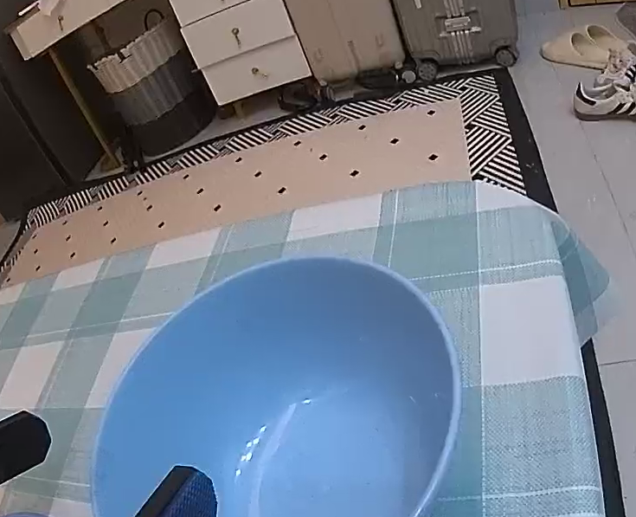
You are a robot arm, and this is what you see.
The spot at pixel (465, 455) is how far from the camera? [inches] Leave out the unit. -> 11.0
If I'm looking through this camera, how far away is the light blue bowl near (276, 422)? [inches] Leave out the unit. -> 12.2
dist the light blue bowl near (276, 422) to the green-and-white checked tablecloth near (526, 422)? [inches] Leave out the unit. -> 5.9
